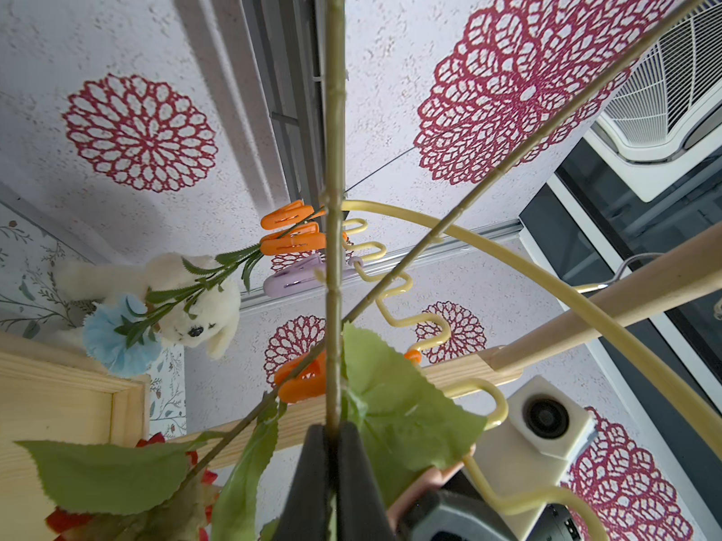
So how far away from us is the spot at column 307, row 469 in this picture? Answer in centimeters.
7.4 cm
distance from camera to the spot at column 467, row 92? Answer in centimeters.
48.0 cm
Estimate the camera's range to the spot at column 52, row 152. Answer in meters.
0.347 m
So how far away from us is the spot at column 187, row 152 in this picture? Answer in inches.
16.3 in
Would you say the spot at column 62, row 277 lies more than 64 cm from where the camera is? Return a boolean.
False
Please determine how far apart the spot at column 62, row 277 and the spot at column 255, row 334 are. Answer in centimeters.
43.4 cm
